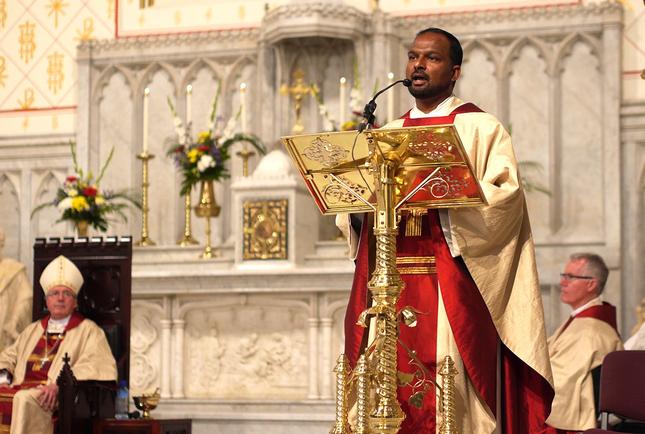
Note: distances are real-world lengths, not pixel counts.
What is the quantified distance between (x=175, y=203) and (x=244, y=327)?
3.74 meters

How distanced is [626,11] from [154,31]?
4740 mm

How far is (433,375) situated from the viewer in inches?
295

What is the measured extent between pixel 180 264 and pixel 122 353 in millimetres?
2793

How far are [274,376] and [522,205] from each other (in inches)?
281

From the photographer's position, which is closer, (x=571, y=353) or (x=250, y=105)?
(x=571, y=353)

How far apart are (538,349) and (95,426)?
5.44m

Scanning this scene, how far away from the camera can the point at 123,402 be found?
12727 millimetres

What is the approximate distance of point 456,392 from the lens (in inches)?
288

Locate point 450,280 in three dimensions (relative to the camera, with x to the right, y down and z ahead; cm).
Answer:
(47, 24, 740)

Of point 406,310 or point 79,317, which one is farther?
point 79,317

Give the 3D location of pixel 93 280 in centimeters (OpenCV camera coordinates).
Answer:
(-159, 44, 1388)

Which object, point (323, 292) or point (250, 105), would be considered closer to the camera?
point (323, 292)

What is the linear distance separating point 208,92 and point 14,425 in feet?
23.3

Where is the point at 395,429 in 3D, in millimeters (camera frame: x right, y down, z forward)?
(243, 706, 6617)

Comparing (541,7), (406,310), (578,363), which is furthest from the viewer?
(541,7)

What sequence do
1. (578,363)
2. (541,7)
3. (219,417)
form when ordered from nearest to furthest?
(578,363) → (219,417) → (541,7)

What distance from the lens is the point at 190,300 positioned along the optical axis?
14.9 meters

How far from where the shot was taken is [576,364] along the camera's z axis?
1182 cm

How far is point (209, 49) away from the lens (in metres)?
18.4

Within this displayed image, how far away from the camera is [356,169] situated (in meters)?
7.09

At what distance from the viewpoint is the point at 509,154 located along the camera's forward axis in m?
7.57

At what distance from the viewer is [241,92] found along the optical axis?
1709cm
